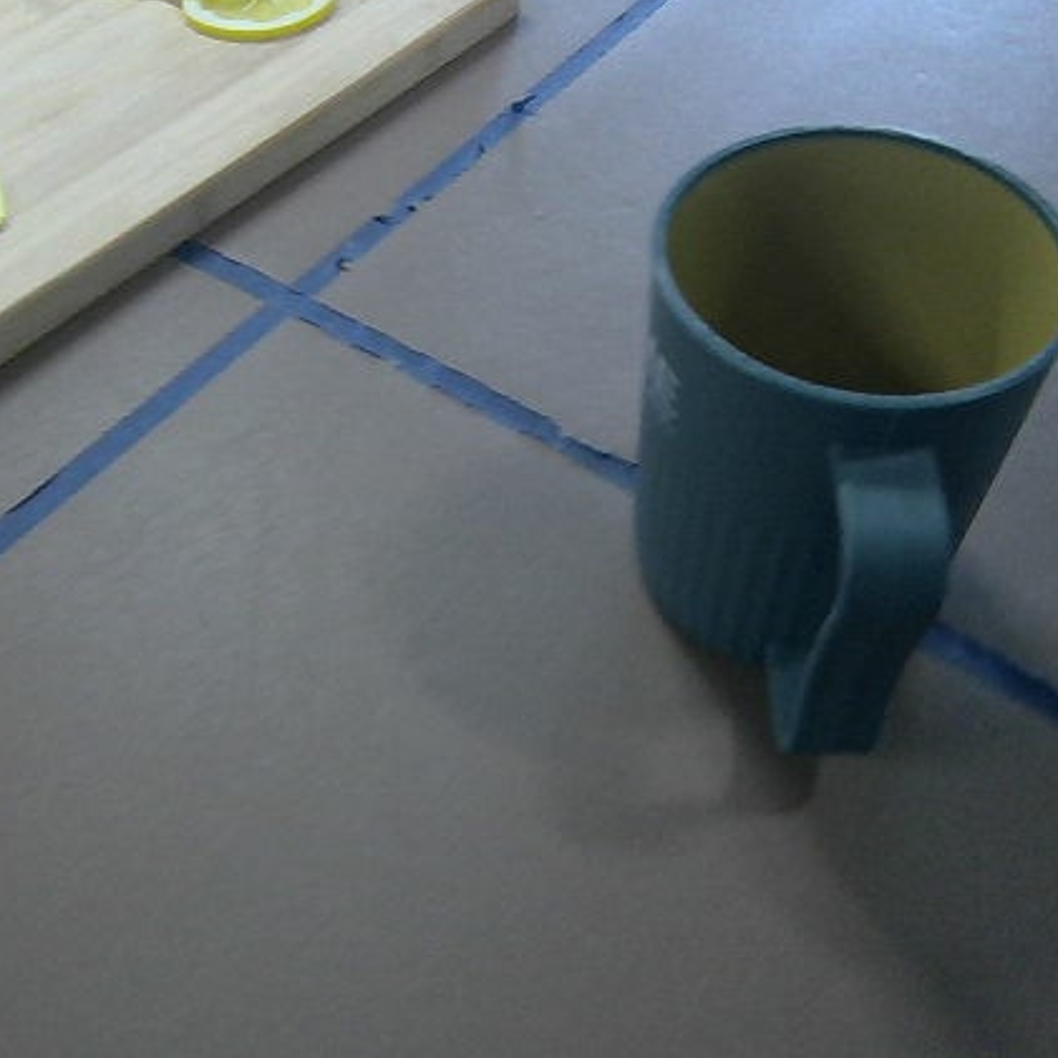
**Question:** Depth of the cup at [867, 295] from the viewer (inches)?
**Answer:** 11.0 in

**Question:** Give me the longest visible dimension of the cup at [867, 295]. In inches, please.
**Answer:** 4.8 in

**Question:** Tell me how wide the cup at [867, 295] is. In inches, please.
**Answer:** 2.9 in

